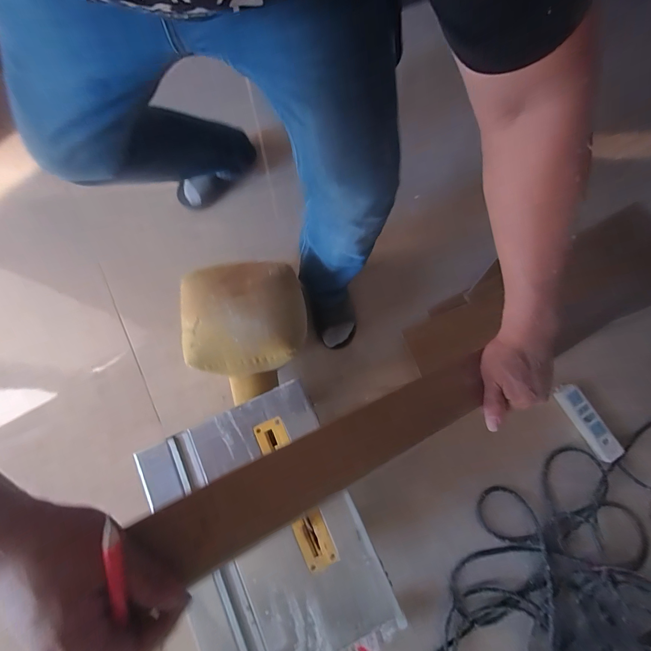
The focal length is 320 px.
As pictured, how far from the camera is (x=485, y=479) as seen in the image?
83.8 cm

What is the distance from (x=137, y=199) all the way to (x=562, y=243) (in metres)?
1.044

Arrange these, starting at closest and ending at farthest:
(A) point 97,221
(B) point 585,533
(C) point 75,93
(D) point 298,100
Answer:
(D) point 298,100, (C) point 75,93, (B) point 585,533, (A) point 97,221

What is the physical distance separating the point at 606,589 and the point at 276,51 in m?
1.260

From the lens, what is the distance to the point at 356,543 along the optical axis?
0.526 meters

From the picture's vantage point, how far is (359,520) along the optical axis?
1.753ft

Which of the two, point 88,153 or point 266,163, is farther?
point 266,163

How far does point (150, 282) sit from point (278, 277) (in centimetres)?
47.8

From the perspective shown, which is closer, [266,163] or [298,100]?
[298,100]

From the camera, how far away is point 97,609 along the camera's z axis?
0.207 metres

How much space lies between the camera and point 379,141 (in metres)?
0.407

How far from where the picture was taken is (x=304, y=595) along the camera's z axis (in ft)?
1.664

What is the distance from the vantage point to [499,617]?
76.6cm

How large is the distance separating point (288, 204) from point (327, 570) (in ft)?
2.671

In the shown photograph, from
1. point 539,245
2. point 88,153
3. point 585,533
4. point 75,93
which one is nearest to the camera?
point 539,245

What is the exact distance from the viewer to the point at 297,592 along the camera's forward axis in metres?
0.508

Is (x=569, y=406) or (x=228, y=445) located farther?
(x=569, y=406)

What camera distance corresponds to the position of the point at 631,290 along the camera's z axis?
1.187m

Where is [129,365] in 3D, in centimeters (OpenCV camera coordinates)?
(-52.1, 10.6, 86.2)

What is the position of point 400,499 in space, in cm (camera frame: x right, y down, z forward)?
(19.8, 45.8, 85.4)

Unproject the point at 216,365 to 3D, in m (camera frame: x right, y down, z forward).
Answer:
(-0.218, 0.080, 0.648)

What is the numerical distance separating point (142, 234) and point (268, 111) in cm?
49.4

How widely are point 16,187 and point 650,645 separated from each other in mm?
2066
